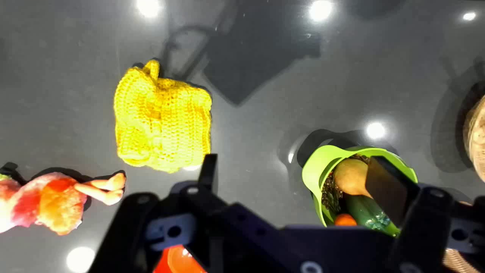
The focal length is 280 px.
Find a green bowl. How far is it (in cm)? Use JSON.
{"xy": [329, 154], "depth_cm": 47.0}
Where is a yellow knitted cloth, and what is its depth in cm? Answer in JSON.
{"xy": [162, 107], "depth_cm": 47.3}
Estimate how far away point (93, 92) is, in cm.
47.7
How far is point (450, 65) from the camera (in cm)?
55.9
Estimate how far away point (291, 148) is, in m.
0.546
